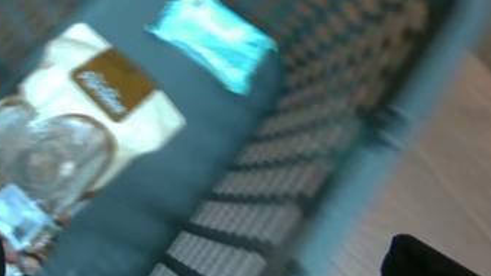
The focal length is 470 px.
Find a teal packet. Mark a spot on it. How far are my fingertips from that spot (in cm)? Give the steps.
Where the fingertips would meet: pixel (184, 255), depth ≈ 9.5 cm
Teal packet: pixel (202, 28), depth ≈ 50.7 cm
Forward = object depth - fingertip depth = 50.7 - 9.5 = 41.2 cm
Right of the fingertips ≈ 1.5 cm
Down from the fingertips ≈ -9.8 cm
Distance = √(forward² + right² + down²) = √(41.2² + 1.5² + (-9.8)²) = 42.4 cm
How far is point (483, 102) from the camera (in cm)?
61.0
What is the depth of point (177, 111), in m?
0.498
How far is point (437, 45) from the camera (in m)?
0.273
